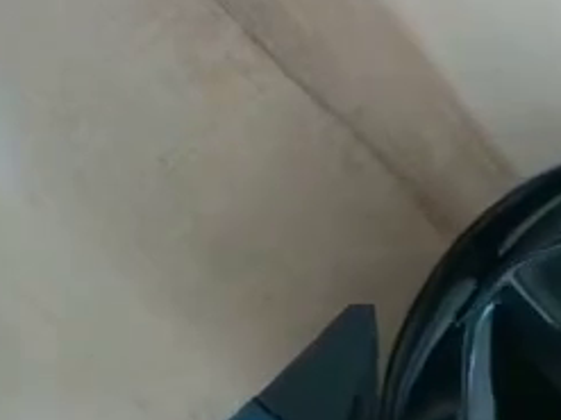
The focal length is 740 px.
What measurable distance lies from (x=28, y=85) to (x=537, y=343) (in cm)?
7.5

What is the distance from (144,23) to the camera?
0.105m

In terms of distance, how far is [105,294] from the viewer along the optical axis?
111mm

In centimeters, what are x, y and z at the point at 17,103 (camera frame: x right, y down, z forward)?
(-3.5, -1.4, 10.4)

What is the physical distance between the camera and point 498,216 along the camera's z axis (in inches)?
3.87

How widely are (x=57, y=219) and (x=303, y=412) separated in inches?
2.07

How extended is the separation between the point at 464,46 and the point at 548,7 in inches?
0.62

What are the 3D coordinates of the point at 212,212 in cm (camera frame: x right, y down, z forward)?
(-1.0, 0.0, 11.1)

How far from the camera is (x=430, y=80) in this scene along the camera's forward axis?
11.3 cm

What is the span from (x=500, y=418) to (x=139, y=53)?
0.231 ft

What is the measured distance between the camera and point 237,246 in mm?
113

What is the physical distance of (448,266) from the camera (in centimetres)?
9.9

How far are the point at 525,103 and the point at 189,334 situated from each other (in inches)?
2.54

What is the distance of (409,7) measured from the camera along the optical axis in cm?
11.1

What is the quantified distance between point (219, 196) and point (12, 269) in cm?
3.0

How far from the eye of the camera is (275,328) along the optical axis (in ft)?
0.382

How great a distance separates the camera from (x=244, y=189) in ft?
0.366

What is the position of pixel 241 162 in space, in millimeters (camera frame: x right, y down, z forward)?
(-5, -7, 111)
